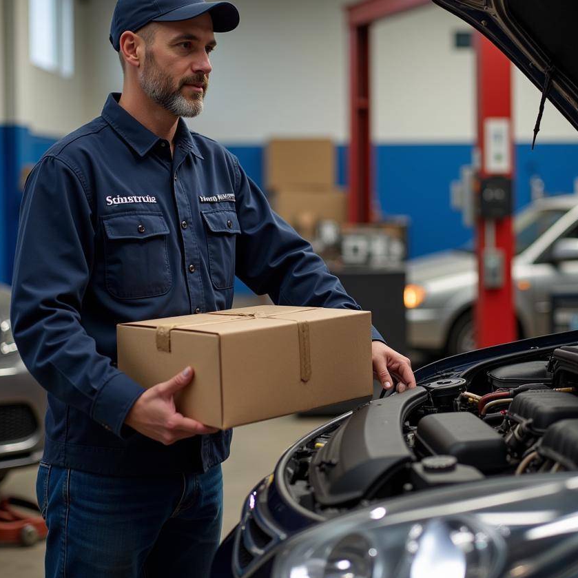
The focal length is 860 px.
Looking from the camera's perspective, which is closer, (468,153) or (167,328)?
(167,328)

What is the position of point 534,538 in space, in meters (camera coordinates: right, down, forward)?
(0.31, 0.31, 1.08)

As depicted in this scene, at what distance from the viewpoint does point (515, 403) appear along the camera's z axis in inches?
68.5

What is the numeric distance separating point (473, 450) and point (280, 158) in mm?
10069

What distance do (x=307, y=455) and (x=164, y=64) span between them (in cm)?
85

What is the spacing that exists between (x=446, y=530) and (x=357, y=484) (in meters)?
0.28

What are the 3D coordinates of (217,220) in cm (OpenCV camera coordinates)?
(-16, -15, 189)

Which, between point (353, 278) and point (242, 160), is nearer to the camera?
point (353, 278)

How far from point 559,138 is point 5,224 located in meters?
7.65

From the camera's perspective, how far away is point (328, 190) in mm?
11087

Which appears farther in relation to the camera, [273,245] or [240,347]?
[273,245]

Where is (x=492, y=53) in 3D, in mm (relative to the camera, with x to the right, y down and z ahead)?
(1319, -1524, 5483)

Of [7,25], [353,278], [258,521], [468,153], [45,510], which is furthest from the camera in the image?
[468,153]

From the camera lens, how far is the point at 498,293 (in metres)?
5.62

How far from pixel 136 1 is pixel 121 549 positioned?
110cm

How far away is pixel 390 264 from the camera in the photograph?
623 cm

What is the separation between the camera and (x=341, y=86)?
12248mm

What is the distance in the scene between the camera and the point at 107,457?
168cm

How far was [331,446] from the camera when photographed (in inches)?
63.9

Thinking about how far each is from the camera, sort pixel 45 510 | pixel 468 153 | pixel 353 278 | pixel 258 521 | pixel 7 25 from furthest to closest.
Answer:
1. pixel 468 153
2. pixel 7 25
3. pixel 353 278
4. pixel 45 510
5. pixel 258 521

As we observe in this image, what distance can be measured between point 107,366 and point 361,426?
1.59 ft

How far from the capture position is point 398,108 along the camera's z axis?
1227 cm

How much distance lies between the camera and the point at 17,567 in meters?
3.19
